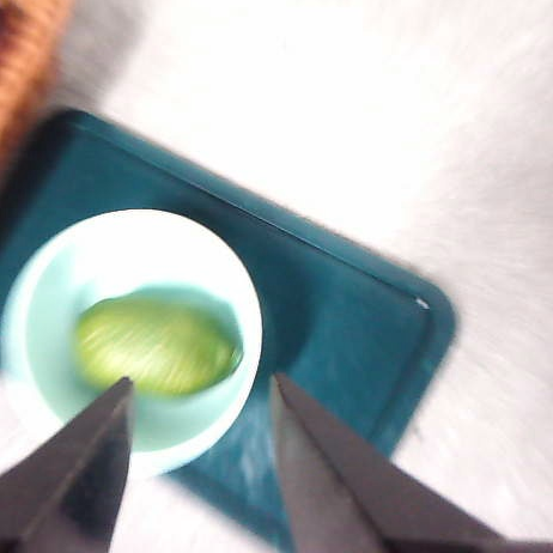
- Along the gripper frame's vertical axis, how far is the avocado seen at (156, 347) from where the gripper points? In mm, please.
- 55 mm down
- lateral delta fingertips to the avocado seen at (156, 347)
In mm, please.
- 21 mm left
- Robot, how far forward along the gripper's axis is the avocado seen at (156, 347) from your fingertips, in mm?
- 115 mm
